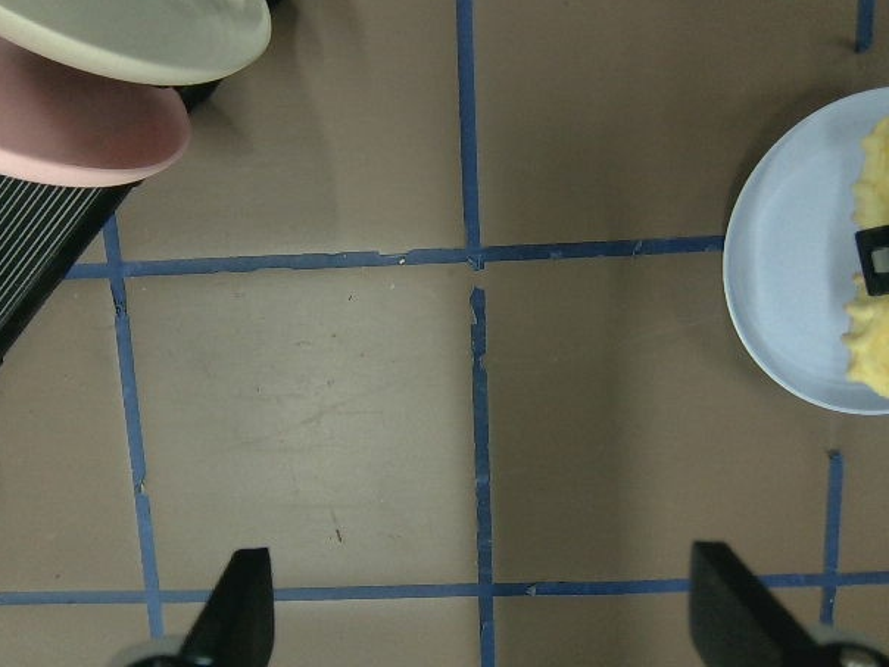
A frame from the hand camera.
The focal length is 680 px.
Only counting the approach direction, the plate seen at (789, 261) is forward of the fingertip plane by 29 centimeters.
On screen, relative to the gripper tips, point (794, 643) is lower.
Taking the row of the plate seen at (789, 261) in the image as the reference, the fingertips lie below it.
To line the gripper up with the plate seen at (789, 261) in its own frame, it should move 22 centimeters right and 6 centimeters up.
